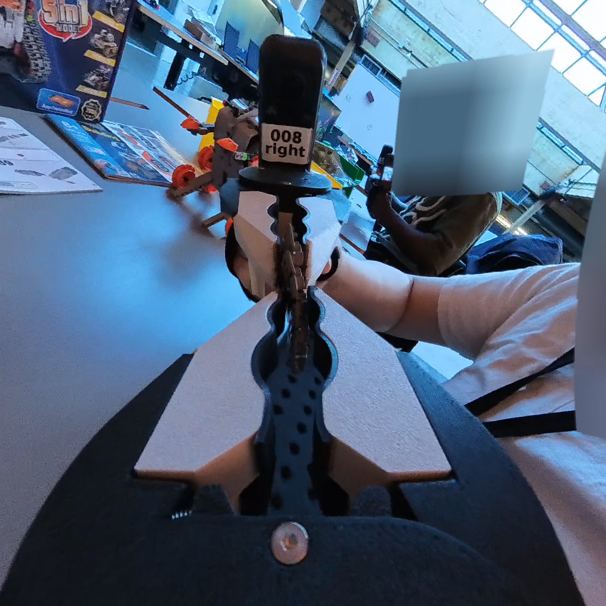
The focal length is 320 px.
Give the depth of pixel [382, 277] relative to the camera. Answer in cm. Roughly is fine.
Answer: 44 cm
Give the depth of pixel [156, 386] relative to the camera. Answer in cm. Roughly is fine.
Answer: 8 cm
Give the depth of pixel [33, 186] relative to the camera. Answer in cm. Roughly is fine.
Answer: 30 cm
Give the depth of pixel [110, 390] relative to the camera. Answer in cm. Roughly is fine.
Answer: 20 cm
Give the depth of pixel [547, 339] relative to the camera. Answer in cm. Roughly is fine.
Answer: 31 cm
